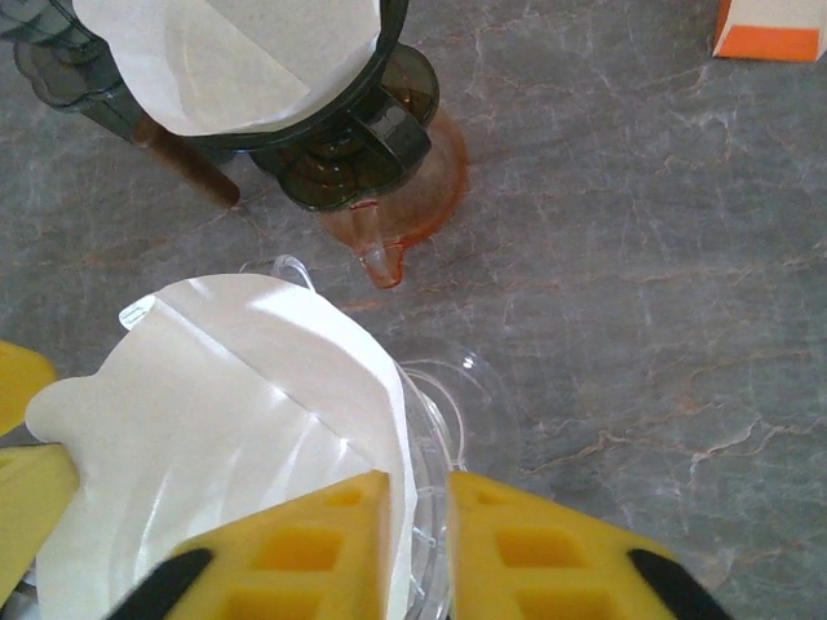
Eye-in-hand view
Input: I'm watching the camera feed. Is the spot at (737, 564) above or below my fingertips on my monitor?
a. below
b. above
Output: a
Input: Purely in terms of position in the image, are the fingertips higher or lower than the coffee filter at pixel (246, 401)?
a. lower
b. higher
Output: a
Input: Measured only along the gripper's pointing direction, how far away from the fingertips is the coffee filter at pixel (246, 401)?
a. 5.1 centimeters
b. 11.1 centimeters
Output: a
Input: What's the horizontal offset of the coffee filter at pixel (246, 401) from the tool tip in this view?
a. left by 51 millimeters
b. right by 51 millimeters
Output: a
